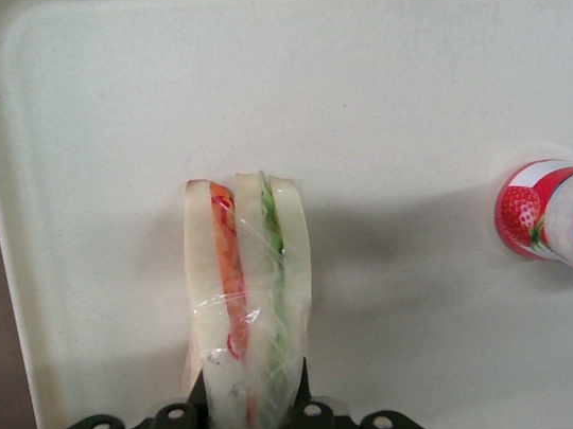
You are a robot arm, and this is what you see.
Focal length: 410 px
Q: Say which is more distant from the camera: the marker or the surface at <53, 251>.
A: No marker in this image
